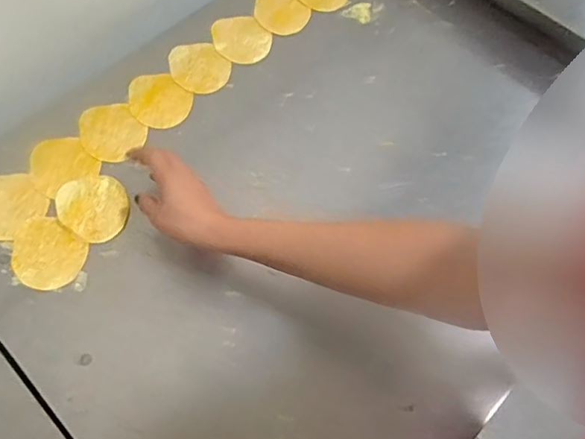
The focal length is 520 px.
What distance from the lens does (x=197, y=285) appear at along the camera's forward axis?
561 mm

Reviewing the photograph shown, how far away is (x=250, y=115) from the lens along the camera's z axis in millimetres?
650

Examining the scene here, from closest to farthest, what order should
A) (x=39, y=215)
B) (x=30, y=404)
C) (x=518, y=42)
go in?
(x=30, y=404) < (x=39, y=215) < (x=518, y=42)

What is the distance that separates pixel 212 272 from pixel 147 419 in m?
0.159

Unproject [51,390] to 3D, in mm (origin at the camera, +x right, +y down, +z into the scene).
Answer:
(-231, 164, 501)

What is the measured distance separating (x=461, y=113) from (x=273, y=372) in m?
0.397

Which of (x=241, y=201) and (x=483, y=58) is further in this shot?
(x=483, y=58)

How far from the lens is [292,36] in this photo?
70.1 cm

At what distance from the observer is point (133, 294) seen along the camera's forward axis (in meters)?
0.548

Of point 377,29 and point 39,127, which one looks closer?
point 39,127

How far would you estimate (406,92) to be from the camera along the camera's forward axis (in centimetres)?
67.1

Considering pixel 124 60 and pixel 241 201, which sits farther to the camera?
pixel 124 60

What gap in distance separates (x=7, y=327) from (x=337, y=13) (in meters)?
0.570

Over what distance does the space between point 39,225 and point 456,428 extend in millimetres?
478

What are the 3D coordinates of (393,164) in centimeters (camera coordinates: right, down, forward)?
(12.3, -6.7, 63.0)

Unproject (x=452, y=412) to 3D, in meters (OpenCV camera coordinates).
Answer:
(0.155, 0.187, 0.511)

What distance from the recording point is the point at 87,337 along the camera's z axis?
0.524m

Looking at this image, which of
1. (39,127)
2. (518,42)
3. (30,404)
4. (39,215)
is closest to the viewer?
(30,404)

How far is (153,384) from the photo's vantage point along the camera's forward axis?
0.505 m

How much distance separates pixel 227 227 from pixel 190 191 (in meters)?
0.054

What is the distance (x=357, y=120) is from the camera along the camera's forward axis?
25.68 inches

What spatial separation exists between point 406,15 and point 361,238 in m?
0.445

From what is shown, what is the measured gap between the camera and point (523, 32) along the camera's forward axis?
2.334ft
